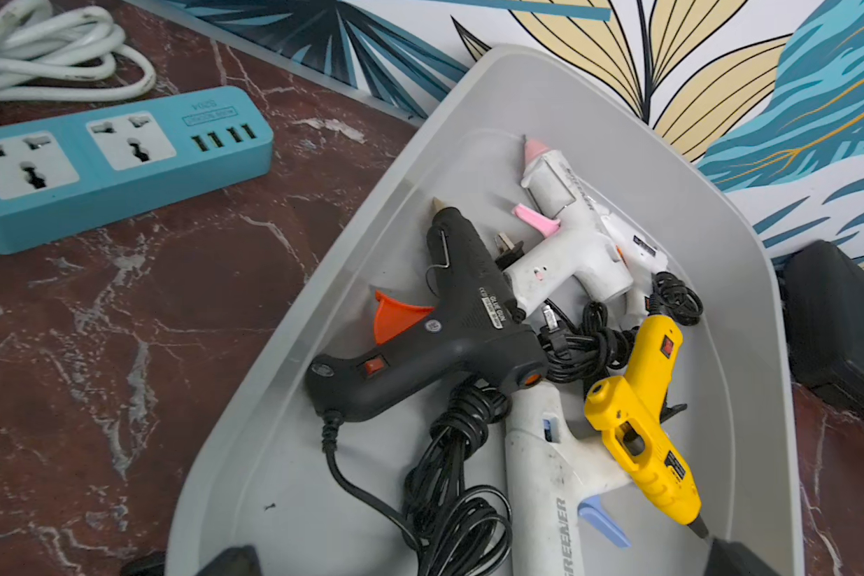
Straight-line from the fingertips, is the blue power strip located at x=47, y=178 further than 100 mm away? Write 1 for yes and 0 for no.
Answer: 1
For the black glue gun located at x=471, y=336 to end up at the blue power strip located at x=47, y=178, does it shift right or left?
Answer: left
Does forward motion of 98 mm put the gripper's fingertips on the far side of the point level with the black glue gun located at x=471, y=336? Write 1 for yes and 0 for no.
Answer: 0
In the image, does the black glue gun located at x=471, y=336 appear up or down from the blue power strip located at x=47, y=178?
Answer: down
